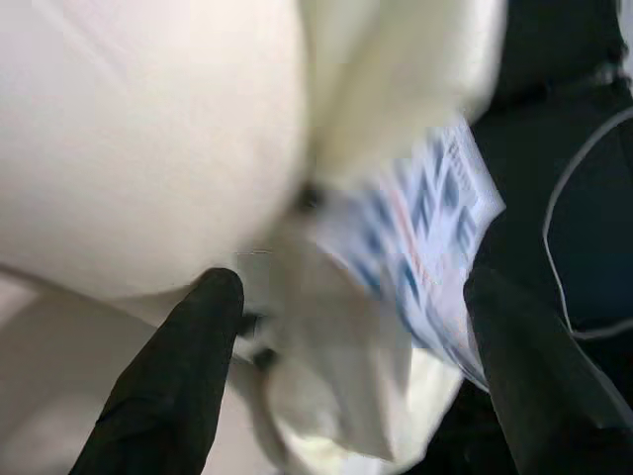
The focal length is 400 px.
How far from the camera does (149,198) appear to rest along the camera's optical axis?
79 mm

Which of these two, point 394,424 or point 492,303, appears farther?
point 394,424

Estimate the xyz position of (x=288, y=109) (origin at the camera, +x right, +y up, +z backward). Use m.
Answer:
(-0.007, 0.031, -0.095)

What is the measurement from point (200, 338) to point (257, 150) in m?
0.044

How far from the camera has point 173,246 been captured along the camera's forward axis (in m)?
0.087

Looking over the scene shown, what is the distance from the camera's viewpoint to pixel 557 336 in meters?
0.072

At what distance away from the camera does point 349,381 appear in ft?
0.436

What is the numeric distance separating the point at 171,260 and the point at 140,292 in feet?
0.036

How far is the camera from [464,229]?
0.165m

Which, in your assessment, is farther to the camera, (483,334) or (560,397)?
(483,334)

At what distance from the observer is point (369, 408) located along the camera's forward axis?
0.139 metres

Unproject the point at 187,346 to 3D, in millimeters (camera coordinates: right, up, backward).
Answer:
(-23, -19, -72)

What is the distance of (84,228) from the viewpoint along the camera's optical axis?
0.253 feet

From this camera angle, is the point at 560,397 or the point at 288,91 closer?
the point at 560,397

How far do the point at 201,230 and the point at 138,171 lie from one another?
0.020 meters

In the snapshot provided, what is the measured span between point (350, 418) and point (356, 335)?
4.2 cm

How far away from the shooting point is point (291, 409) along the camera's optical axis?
0.149 metres

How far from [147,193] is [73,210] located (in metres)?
0.013

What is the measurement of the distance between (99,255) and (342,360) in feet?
0.256

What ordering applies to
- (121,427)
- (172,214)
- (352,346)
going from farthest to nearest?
1. (352,346)
2. (172,214)
3. (121,427)

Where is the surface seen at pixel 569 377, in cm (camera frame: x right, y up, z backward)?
(4.0, -2.2, -6.5)

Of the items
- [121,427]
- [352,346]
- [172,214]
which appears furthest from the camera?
[352,346]

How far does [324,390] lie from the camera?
5.47 inches
